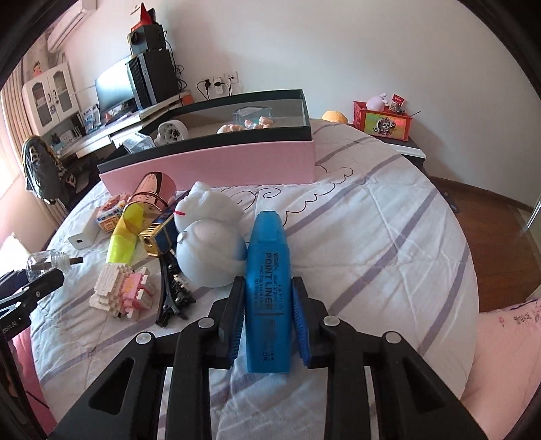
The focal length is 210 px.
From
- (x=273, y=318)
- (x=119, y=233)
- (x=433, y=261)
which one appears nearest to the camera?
(x=273, y=318)

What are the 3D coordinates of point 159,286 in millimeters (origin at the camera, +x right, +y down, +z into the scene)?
(-80, 41, 138)

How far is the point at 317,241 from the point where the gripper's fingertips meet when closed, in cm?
5.0

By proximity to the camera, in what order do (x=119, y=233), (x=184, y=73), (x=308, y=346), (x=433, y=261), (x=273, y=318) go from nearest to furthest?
(x=308, y=346) → (x=273, y=318) → (x=433, y=261) → (x=119, y=233) → (x=184, y=73)

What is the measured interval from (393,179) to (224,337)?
0.21 meters

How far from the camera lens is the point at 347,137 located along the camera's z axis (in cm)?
26.4

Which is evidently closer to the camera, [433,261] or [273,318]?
[273,318]

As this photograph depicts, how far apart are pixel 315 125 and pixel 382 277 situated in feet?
0.91

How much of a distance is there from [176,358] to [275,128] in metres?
0.18

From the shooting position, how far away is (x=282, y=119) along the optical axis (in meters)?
0.34

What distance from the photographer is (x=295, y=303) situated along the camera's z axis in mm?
94

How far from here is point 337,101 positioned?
106.8 centimetres

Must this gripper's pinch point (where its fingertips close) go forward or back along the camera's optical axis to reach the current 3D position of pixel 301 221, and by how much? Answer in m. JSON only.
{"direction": "forward", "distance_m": 0.034}

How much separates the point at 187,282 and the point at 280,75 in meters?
1.34

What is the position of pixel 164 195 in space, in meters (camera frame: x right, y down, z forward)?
(-0.094, -0.034, 0.175)

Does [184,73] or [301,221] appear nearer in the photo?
[301,221]

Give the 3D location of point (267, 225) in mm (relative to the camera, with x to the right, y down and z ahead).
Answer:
(1, -4, 136)

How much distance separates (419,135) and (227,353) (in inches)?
64.25

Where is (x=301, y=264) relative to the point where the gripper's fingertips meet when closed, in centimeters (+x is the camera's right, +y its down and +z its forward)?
(2.2, -1.5, 0.7)

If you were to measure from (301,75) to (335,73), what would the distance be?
8.31 inches

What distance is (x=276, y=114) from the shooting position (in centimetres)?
35.2

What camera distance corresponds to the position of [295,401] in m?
0.08

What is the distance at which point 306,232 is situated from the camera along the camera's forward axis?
155 mm

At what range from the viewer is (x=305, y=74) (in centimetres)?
98.5

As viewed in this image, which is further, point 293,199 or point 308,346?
point 293,199

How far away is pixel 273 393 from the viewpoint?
83mm

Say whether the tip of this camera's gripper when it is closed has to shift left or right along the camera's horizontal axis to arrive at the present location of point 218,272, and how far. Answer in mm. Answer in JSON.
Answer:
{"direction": "left", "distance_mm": 29}
